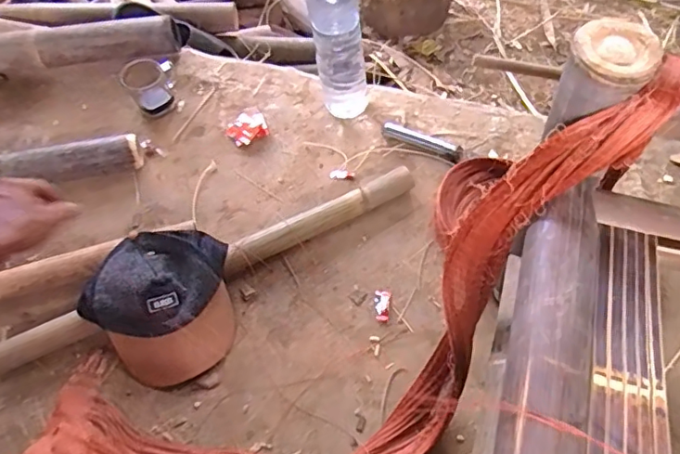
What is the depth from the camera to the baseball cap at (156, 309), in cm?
79.9
